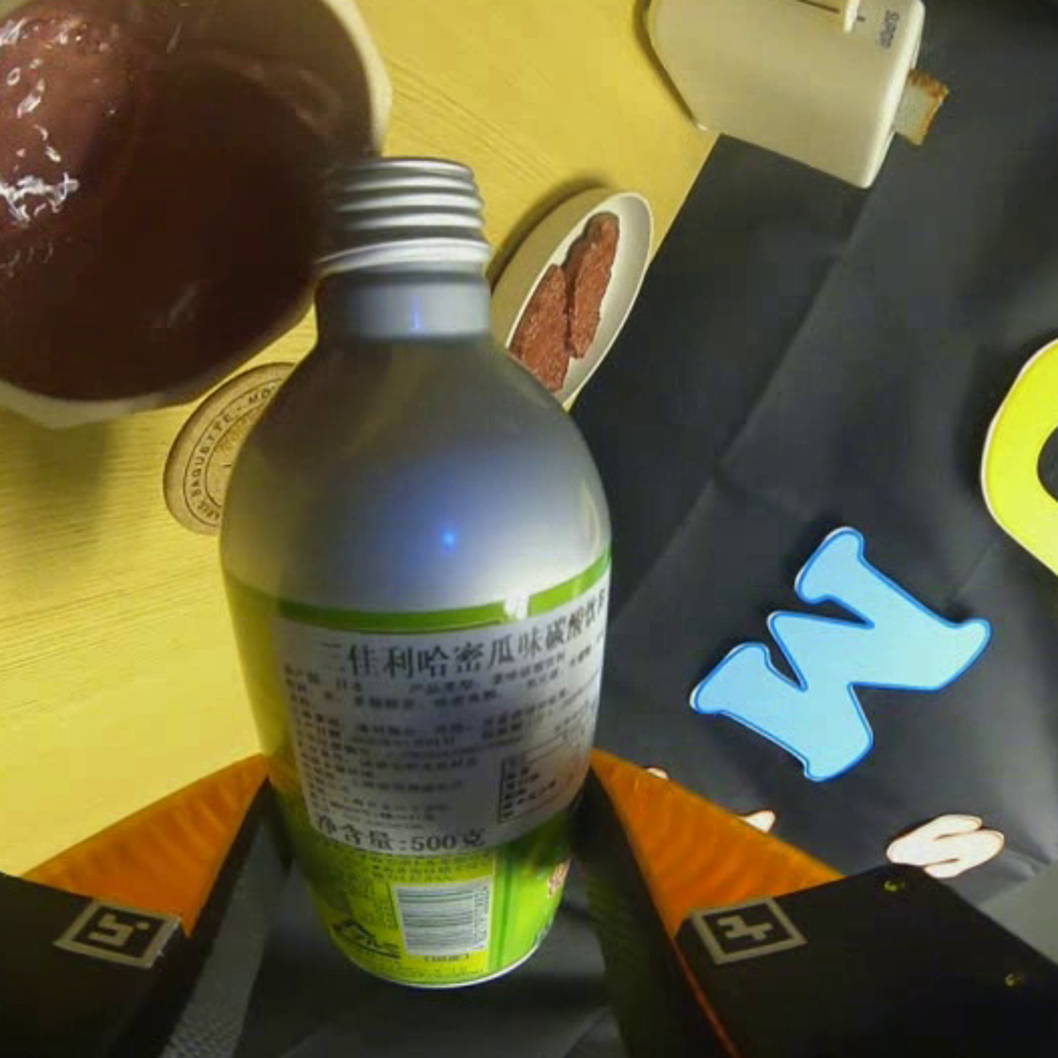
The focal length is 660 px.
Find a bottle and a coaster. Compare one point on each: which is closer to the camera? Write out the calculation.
Bottle: at (419, 556), depth ≈ 8.1 cm
Coaster: at (208, 453), depth ≈ 29.4 cm
Comparison: 8.1 < 29.4
Answer: bottle
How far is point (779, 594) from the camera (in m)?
0.70
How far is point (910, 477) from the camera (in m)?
0.60
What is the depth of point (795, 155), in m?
0.40
